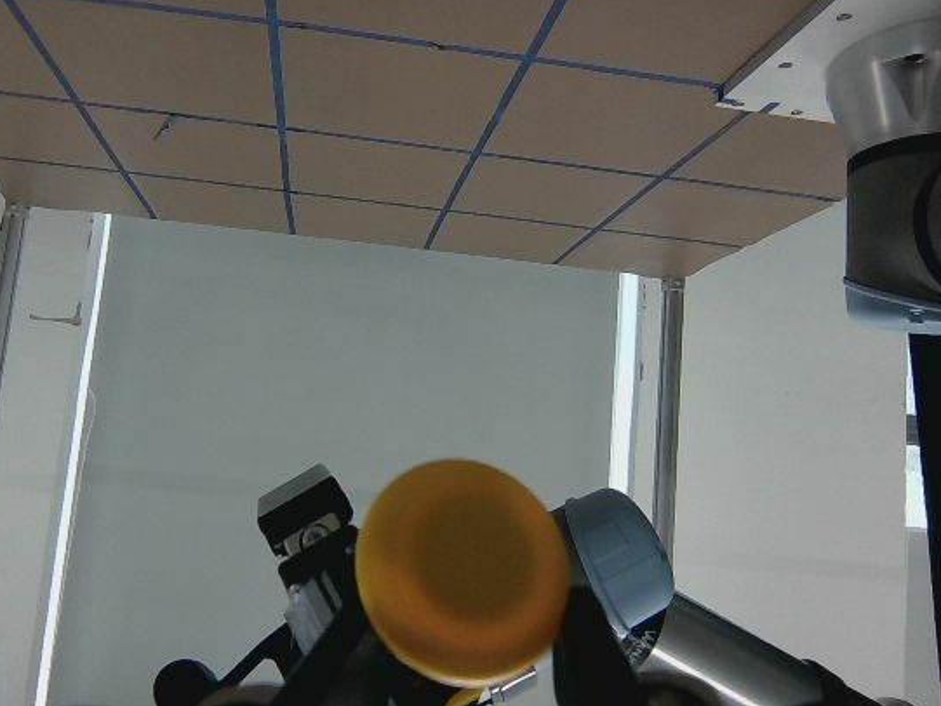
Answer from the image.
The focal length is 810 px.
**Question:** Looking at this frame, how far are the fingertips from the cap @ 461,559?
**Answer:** The cap @ 461,559 is 2.4 centimeters away.

